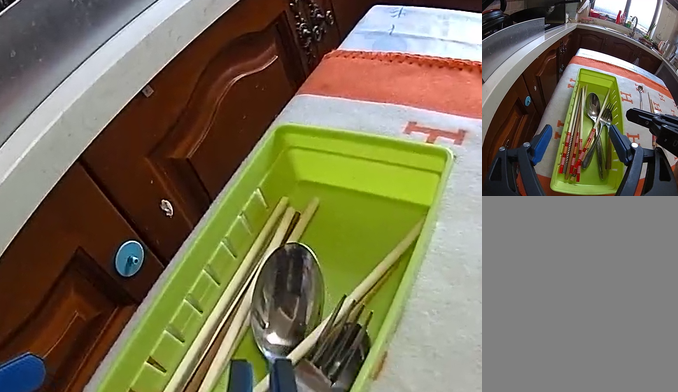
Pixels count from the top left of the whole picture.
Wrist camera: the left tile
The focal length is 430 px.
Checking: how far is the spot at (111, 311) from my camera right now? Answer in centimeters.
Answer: I'd say 41.6 centimeters.
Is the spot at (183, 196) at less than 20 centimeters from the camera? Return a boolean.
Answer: false
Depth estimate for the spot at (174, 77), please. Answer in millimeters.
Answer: I'd say 420 millimeters.
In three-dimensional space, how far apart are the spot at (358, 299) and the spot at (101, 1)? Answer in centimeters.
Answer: I get 35.3 centimeters.
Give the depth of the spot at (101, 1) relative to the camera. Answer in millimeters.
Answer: The camera is 372 millimeters from the spot at (101, 1).
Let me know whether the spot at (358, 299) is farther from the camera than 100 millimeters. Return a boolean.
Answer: true
